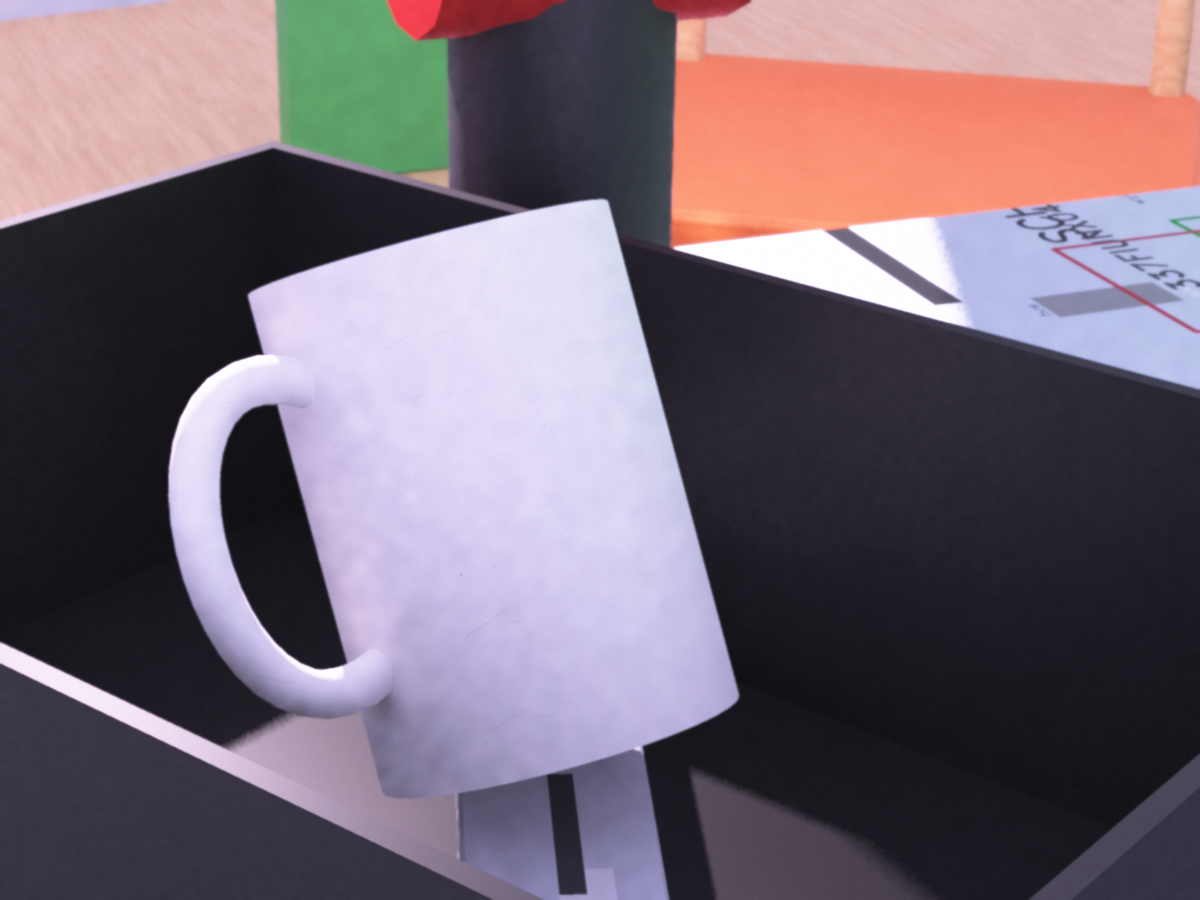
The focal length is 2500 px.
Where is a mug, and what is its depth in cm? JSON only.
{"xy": [469, 506], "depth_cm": 49.9}
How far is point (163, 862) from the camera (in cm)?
42.8
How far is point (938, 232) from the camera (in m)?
1.05
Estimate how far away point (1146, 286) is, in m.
1.00
